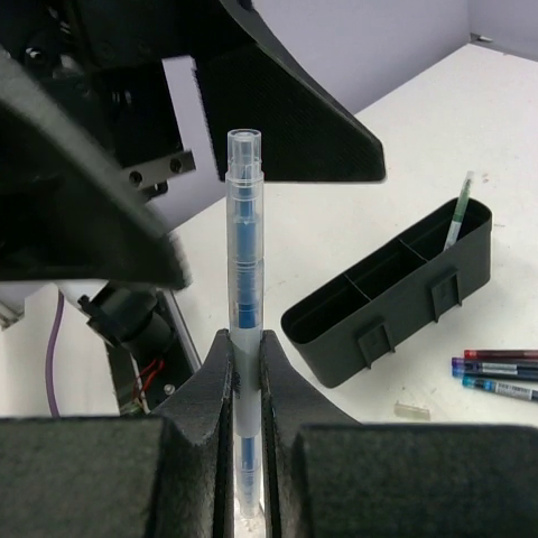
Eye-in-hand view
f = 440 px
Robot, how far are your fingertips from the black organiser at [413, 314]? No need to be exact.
about 36 centimetres
